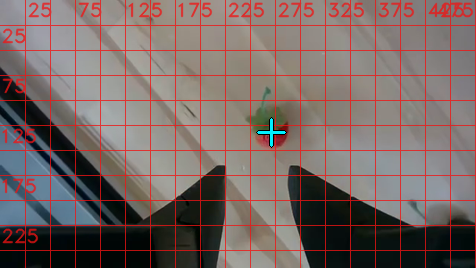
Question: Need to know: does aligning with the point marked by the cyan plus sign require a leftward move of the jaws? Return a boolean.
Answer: false

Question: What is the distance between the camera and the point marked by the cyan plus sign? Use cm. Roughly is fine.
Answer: around 17 cm

